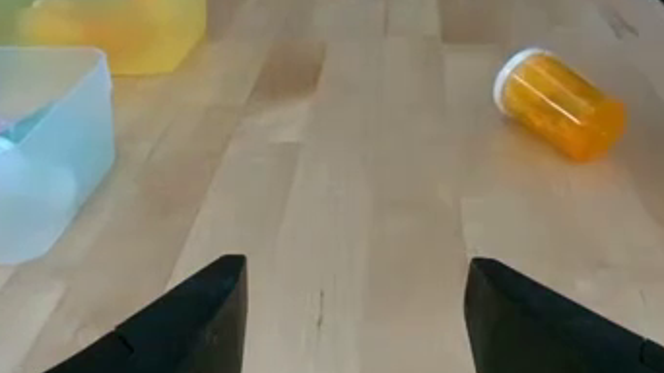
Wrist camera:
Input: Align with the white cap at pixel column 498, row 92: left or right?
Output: Right, I think.
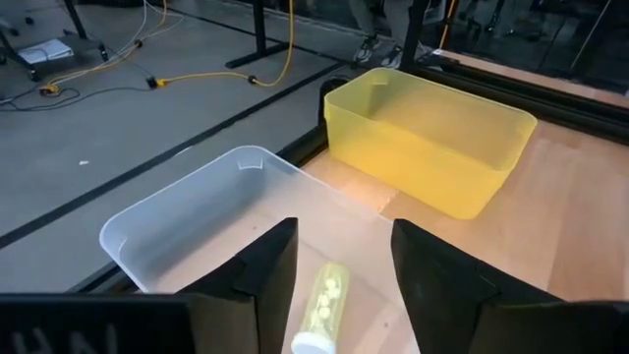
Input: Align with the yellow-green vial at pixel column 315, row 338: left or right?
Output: Left, I think.
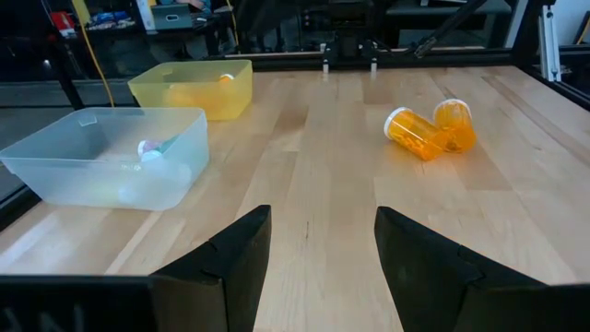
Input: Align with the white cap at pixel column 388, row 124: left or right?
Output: Right, I think.
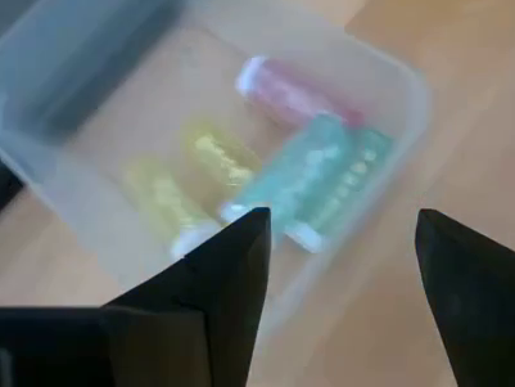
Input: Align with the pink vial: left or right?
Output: Left, I think.
